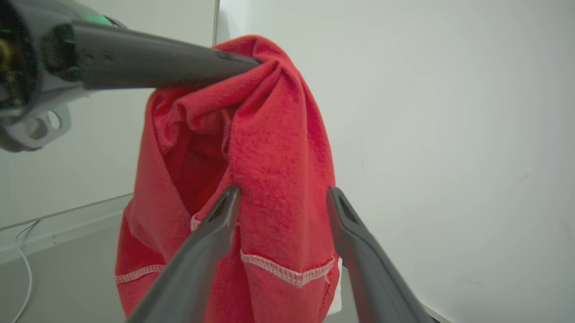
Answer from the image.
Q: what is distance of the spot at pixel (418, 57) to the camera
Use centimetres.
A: Roughly 43.1 cm.
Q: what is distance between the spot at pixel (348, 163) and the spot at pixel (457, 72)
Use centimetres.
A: Close to 28.2 cm.
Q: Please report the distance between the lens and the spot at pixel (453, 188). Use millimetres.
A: Close to 441 mm.
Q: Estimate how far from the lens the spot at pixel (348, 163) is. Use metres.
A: The depth is 0.563 m.
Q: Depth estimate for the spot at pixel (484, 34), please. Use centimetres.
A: It's 36.2 cm away.
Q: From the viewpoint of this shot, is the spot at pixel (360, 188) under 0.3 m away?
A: No
